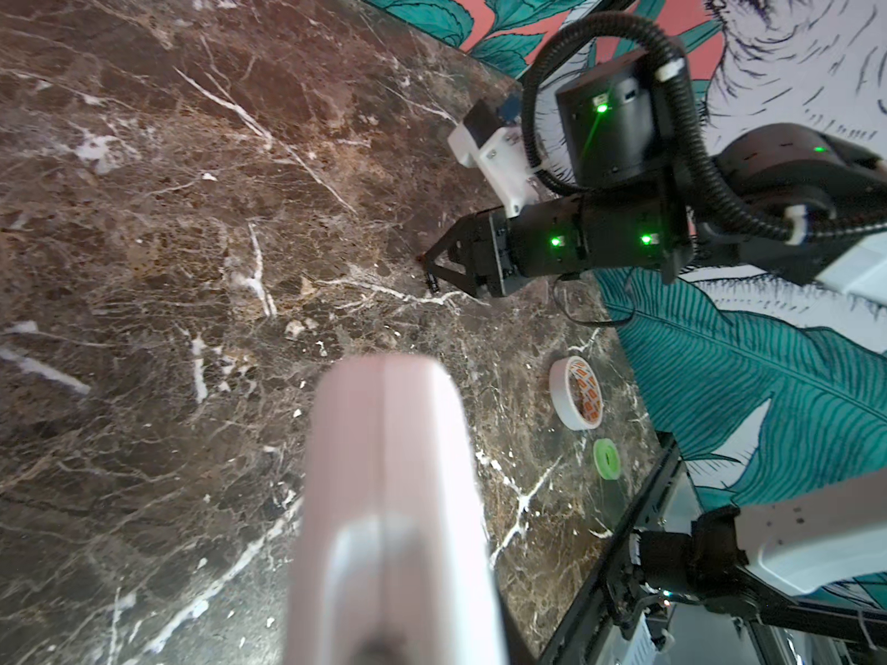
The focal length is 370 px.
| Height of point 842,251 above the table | 275 mm |
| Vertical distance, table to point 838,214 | 278 mm |
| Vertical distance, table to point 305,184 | 0 mm |
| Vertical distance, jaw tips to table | 179 mm |
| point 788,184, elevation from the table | 267 mm |
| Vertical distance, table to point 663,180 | 220 mm |
